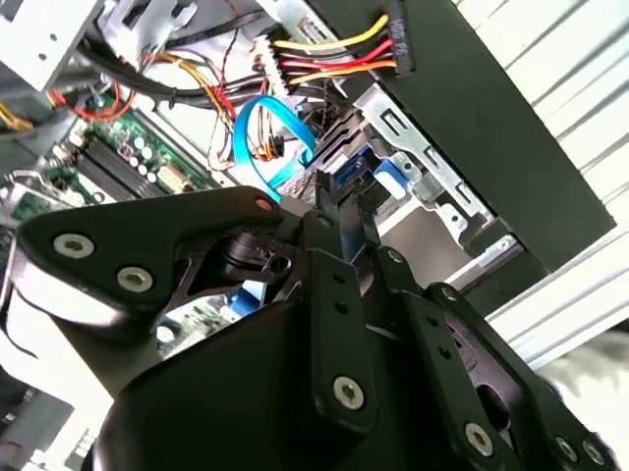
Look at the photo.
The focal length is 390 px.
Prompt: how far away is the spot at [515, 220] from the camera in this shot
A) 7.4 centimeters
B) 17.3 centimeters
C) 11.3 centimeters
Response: B) 17.3 centimeters

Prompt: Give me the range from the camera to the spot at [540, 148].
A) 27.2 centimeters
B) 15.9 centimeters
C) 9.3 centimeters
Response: B) 15.9 centimeters

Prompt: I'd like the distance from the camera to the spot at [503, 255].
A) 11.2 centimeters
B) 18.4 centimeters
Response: B) 18.4 centimeters

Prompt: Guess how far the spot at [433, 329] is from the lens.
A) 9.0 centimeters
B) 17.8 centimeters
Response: A) 9.0 centimeters

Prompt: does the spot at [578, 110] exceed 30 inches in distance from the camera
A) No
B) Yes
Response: A) No

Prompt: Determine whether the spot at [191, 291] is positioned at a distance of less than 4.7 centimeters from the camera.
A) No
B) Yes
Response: A) No

